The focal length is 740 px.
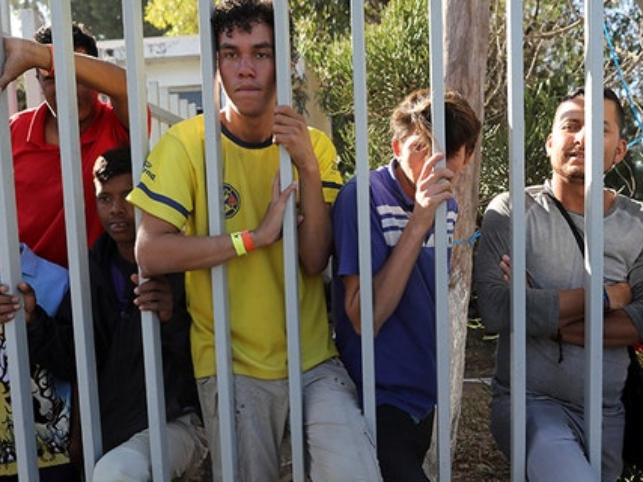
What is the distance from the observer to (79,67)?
2370 millimetres

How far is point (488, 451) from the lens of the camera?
4.43m

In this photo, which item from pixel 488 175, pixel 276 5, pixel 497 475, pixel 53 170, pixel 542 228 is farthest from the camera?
pixel 488 175

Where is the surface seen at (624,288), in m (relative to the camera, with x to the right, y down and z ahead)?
(0.90, 0.14, 2.17)

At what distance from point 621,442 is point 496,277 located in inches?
26.0

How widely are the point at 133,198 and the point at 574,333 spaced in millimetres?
1302

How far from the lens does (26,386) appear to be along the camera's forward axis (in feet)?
6.72

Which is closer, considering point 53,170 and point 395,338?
point 395,338

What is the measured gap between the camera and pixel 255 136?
2.12 m

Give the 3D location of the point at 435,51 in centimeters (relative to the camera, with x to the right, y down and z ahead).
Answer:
(28, -47, 181)

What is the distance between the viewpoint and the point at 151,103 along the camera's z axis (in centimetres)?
514

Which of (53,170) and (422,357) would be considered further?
(53,170)

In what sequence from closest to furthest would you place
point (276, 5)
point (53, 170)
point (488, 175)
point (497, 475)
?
point (276, 5) < point (53, 170) < point (497, 475) < point (488, 175)

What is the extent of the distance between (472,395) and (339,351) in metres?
3.47

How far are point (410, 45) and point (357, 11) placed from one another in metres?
3.57

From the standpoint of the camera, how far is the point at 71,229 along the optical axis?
197 cm

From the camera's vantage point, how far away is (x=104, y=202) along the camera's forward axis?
2.36m

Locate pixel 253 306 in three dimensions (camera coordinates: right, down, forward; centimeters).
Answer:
(-19, 18, 206)

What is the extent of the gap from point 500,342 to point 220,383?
92cm

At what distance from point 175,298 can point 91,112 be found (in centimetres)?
108

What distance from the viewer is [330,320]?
236 cm

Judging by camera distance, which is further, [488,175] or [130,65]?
[488,175]

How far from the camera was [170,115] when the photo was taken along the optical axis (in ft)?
18.8
